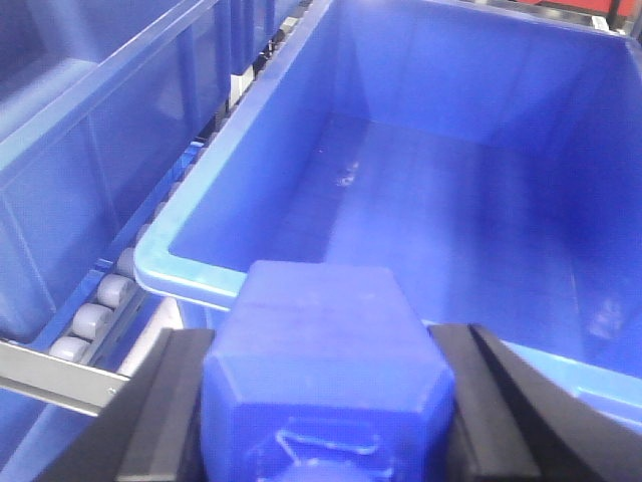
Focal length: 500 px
Camera distance of pixel 3,345?
[a] 383 mm
[b] 259 mm
-> [a] 383 mm
distance camera pixel 166,429
[a] 76 mm
[b] 44 mm
[c] 26 mm
-> [a] 76 mm
Of pixel 296,288 and pixel 127,108, which sits deeper in the scene?
[a] pixel 127,108
[b] pixel 296,288
-> [a] pixel 127,108
Find the depth of pixel 250,245.
[a] 626 mm
[b] 430 mm
[c] 296 mm
[d] 910 mm
-> [b] 430 mm
What depth does the camera see pixel 616,66 at?
[a] 550 mm
[b] 1040 mm
-> [a] 550 mm
Let me know the depth of pixel 339,15.
[a] 591 mm
[b] 960 mm
-> [a] 591 mm
